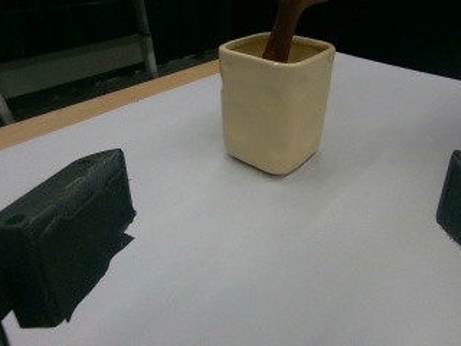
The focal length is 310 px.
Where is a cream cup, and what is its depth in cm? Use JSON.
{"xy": [275, 100], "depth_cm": 24.7}
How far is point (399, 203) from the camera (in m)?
0.27
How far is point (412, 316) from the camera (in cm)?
19.1
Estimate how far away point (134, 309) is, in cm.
18.8
